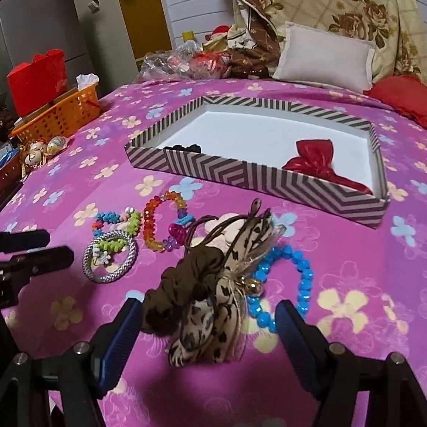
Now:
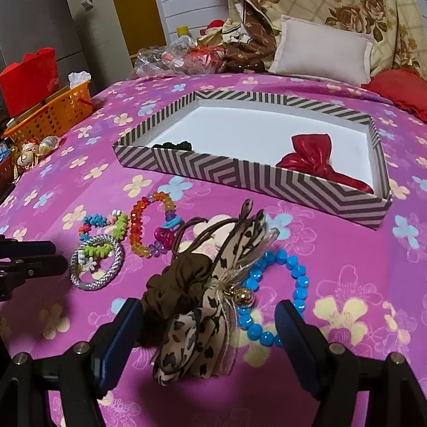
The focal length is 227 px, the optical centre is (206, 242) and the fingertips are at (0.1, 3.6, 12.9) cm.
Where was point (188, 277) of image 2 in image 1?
[202, 268]
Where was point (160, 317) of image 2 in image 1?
[175, 305]
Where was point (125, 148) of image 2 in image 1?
[137, 150]
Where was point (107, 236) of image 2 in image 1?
[120, 232]
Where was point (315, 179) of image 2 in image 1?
[318, 181]
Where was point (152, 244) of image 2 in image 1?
[165, 239]
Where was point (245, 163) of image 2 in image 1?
[253, 165]
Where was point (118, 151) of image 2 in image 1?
[130, 151]
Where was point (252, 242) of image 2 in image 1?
[261, 238]
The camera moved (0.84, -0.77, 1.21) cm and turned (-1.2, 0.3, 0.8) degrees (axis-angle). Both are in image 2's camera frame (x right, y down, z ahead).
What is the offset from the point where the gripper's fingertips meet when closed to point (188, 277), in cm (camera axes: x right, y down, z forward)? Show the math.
Same point in image 1: (202, 268)
Lens distortion: small
Without the rotation = (202, 268) rotated by (1.2, -0.3, -0.8) degrees = (201, 263)
Shift in y = 263 − 277 = -14 px
Pixels from centre = 263 − 242 = 21 px
Depth = (focal length × move down − pixels from centre × move ahead) ÷ shift = (227 × (-0.77) − 21 × 1.21) ÷ (-14) = (-174.79 − 25.41) ÷ (-14) = -200.2 ÷ (-14) = 14.3 cm
Right of the camera = (x − centre x) × depth ÷ focal length = (188 − 206) × 14.3 ÷ 227 = -1.1 cm
Down from the camera = (y − centre y) × depth ÷ focal length = (277 − 242) × 14.3 ÷ 227 = 2.2 cm
Offset = (right, down, depth) − fingertips = (-1.1, 2.2, 14.3) − (0.1, 3.6, 12.9) = (-1.2, -1.4, 1.4) cm
Is that point where the fingertips would close? no
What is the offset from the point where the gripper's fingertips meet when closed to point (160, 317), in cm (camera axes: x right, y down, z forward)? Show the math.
Same point in image 1: (175, 305)
Lens distortion: too large to triangulate
Depth ≈ 13.1 cm
Right of the camera ≈ -2.8 cm
Down from the camera ≈ 4.6 cm
Offset = (right, down, depth) − fingertips = (-2.8, 4.6, 13.1) − (0.1, 3.6, 12.9) = (-2.9, 1.0, 0.2) cm
Is that point where the fingertips would close? maybe
